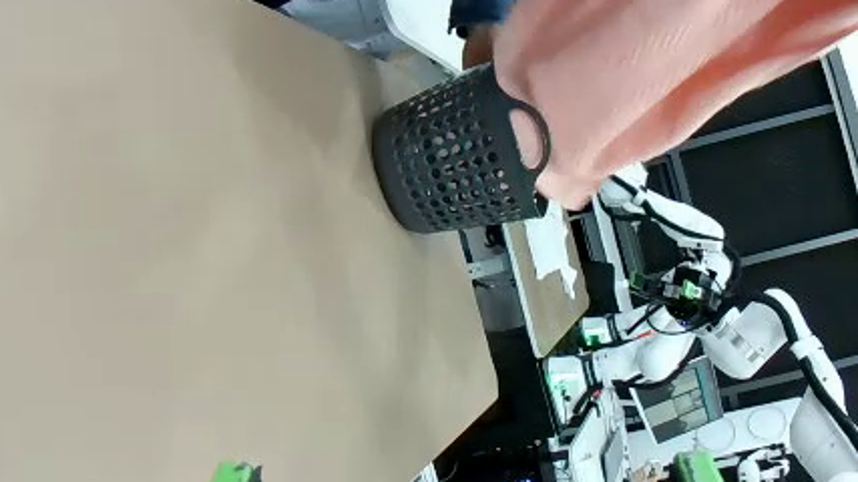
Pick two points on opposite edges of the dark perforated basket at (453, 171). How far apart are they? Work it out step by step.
Actual span ≈ 20.1 cm
Edge pixels: (450, 82), (474, 225)
Span in the image = sqrt((474 - 450)^2 + (225 - 82)^2) = 145 px
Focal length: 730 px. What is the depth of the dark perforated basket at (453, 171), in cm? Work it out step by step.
Depth = focal length * actual span / span in the image = 730 * 20.1 / 145 = 101.2 cm
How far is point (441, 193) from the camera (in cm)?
98.3
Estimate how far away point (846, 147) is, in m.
3.90
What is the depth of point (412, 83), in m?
1.25
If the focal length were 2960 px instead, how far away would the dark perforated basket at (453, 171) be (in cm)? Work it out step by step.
Depth = focal length * actual span / span in the image = 2960 * 20.1 / 145 = 410.3 cm
